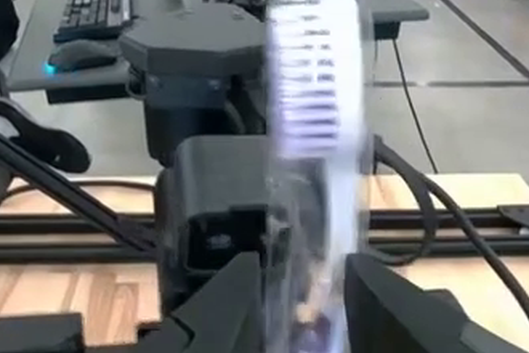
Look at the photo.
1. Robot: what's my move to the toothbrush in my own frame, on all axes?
Right 0.1 in, up 1.9 in, forward 0.5 in.
